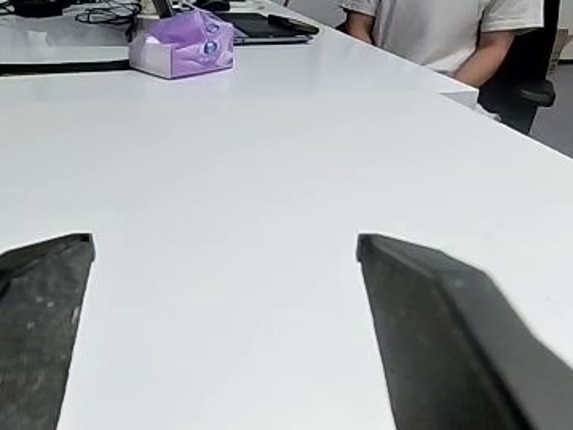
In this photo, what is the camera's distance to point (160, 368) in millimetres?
202

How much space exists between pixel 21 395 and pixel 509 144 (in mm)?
488

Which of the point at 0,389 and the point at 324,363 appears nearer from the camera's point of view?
the point at 0,389

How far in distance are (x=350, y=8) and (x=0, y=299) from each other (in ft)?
3.865

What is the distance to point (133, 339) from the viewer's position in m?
0.215

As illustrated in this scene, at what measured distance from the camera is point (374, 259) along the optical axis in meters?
0.092

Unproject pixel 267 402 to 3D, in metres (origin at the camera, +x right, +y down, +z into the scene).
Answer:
(-0.008, 0.074, 0.192)

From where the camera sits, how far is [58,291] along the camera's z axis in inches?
3.18

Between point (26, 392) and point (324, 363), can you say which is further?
point (324, 363)

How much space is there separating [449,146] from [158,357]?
352mm

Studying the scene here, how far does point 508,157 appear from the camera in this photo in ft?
1.471

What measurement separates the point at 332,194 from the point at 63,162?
21.5cm

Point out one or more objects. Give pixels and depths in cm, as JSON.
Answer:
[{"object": "purple tissue box", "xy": [182, 48], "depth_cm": 59.9}]

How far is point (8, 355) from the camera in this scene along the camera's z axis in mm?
64

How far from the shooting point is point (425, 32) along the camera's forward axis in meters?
1.069

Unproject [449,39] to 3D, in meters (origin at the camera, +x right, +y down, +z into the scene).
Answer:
(0.343, -0.373, 1.071)

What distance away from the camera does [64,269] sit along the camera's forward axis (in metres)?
0.083
